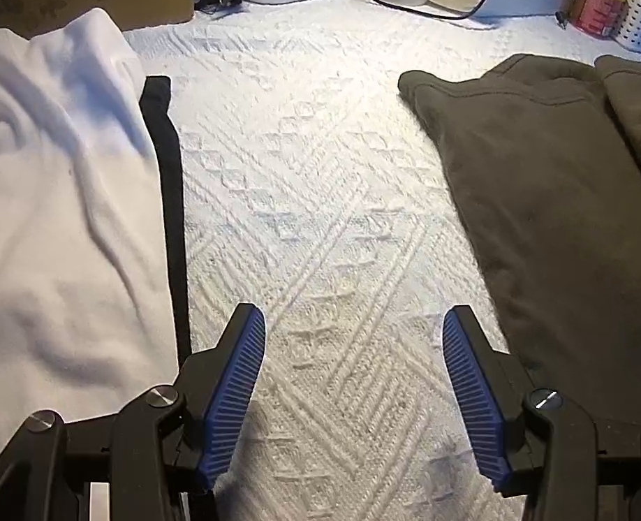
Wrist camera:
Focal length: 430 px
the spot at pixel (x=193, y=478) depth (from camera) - 0.071 metres
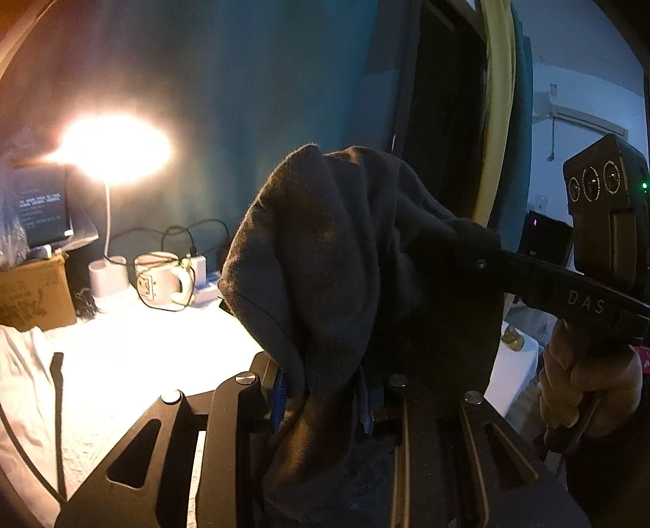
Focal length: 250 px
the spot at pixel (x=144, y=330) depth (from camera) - 0.345 metres
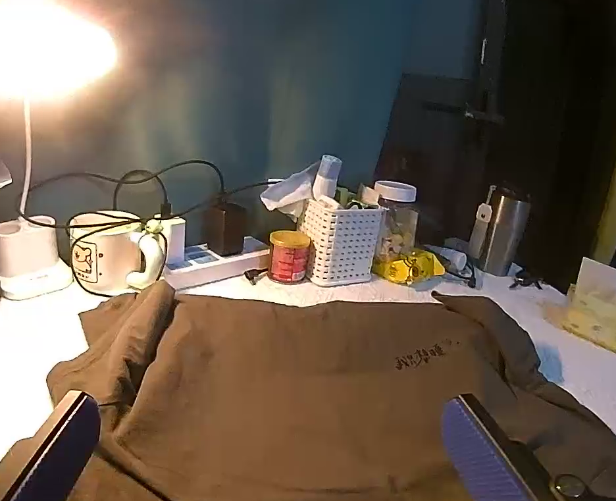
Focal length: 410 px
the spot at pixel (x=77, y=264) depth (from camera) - 0.459 metres
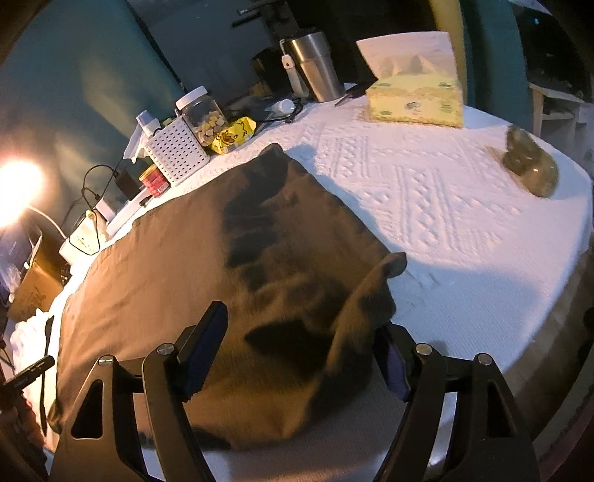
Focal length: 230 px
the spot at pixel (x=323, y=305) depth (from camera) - 0.133 metres
